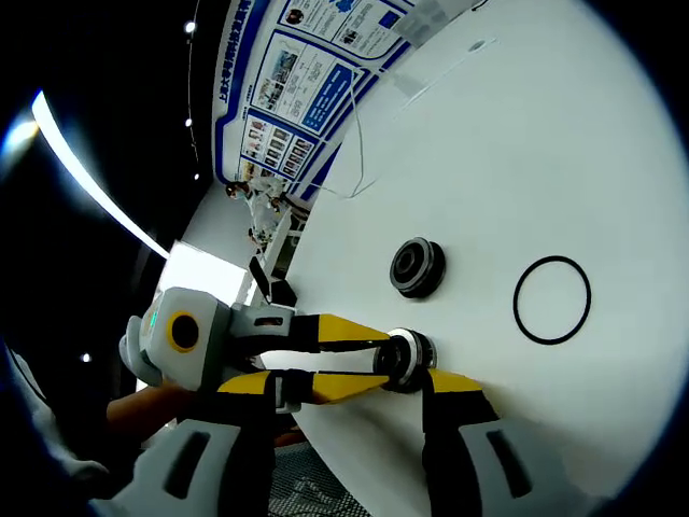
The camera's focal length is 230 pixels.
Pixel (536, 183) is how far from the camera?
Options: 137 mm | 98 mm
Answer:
98 mm
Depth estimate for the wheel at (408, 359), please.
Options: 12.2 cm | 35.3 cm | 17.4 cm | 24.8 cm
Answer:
12.2 cm
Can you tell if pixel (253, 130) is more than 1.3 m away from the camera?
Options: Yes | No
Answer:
Yes
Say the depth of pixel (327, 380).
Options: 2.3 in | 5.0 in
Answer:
5.0 in
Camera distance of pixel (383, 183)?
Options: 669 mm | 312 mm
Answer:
312 mm
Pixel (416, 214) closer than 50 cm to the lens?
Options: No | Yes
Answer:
Yes
